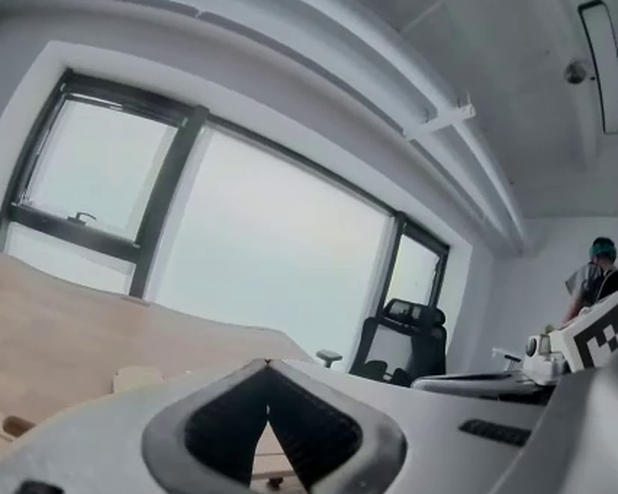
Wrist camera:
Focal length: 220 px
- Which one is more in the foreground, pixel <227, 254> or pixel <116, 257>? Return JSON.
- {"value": "pixel <116, 257>"}
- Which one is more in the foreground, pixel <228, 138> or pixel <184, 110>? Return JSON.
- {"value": "pixel <184, 110>"}
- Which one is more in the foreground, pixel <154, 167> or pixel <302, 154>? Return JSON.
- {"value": "pixel <154, 167>"}
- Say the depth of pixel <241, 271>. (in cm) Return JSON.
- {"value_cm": 125.5}
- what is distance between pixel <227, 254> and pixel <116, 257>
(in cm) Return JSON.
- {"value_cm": 61.2}
